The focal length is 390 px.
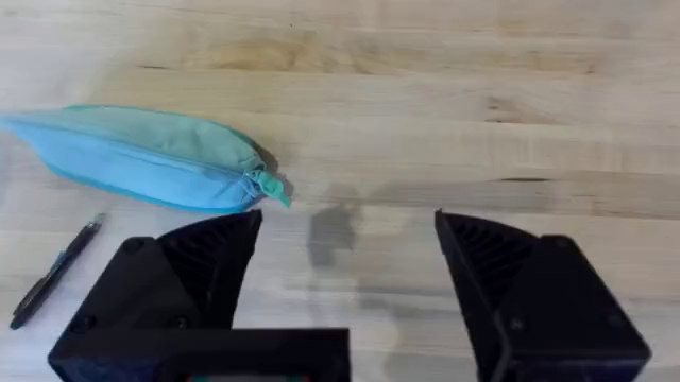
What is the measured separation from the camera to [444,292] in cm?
39.0

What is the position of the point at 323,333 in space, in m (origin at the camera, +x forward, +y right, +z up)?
(0.099, -0.005, -0.038)

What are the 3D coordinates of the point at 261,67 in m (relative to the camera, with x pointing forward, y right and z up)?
(0.413, -0.088, 0.126)

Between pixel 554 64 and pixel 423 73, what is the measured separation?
13.6 centimetres

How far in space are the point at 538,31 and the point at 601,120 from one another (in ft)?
0.37

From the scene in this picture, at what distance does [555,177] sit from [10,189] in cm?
57.1

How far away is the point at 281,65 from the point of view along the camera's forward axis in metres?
0.41

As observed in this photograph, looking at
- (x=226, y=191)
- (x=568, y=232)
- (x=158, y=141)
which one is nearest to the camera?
(x=158, y=141)

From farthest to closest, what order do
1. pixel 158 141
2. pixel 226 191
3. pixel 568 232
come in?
pixel 568 232
pixel 226 191
pixel 158 141

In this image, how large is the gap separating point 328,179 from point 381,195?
0.06m

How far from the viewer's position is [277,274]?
0.40 meters

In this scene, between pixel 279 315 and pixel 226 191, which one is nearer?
pixel 226 191

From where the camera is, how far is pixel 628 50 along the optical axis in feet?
1.32

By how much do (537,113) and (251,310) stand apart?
14.02 inches

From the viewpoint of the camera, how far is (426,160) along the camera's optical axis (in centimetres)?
40.0

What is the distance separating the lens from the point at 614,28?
1.328 ft

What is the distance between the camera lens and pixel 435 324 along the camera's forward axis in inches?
15.29

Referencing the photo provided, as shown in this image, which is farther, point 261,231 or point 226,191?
point 261,231

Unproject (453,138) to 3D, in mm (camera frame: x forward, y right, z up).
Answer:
(401, 112, 49)

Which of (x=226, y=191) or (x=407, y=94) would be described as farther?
(x=407, y=94)

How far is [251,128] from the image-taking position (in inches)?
16.10

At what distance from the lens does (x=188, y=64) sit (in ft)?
1.37

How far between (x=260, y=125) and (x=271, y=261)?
0.14 m
